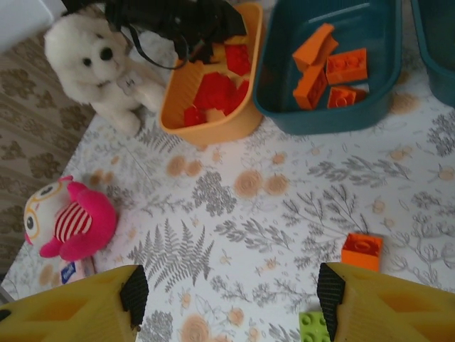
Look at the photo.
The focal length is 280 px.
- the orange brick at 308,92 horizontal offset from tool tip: 10.2 centimetres to the right
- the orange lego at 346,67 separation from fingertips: 34.7 centimetres
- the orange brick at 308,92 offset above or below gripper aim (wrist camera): 1.3 centimetres up
